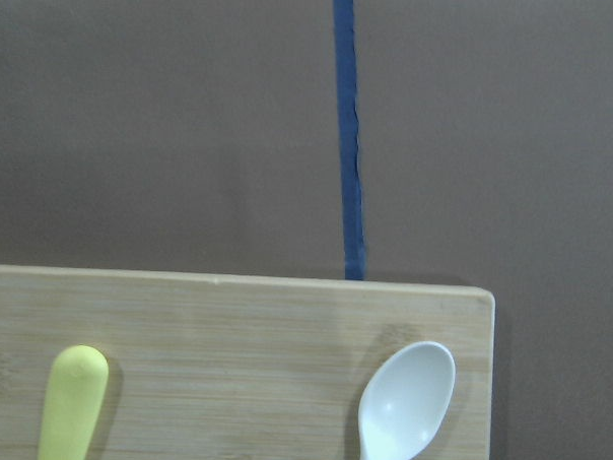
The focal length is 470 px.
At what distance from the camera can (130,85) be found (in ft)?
0.704

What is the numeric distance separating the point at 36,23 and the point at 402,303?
0.678ft

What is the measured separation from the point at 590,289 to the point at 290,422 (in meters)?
0.149

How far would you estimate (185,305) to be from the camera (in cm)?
19.6

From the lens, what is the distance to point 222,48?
8.52 inches

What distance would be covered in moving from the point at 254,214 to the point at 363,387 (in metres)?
0.088

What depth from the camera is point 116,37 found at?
215 mm

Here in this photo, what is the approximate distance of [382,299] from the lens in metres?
0.198

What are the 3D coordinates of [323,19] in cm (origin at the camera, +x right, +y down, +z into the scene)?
(0.8, -9.7, 21.8)

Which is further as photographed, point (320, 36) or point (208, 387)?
point (320, 36)

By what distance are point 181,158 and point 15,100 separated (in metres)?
0.080

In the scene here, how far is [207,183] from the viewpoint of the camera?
214 mm

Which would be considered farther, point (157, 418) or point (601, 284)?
point (601, 284)

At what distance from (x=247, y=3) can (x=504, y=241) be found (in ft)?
0.529

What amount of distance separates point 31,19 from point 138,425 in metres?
0.187

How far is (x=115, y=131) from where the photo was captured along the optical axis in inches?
8.42

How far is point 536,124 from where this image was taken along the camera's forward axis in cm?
22.0

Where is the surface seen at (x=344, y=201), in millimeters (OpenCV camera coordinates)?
(17, -13, 216)

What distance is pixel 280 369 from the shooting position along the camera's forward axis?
19.6 centimetres

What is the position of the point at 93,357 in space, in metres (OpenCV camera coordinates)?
(-0.086, 0.052, 0.190)

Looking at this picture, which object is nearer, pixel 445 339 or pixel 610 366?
pixel 445 339
